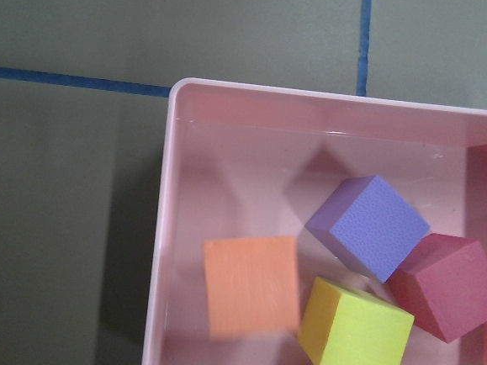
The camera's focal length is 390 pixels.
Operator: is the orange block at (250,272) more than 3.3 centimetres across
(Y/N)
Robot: Y
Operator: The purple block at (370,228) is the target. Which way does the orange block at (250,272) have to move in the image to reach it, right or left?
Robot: Right
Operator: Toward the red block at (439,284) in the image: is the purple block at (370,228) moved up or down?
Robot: Down
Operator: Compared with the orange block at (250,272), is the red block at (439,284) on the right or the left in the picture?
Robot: Right
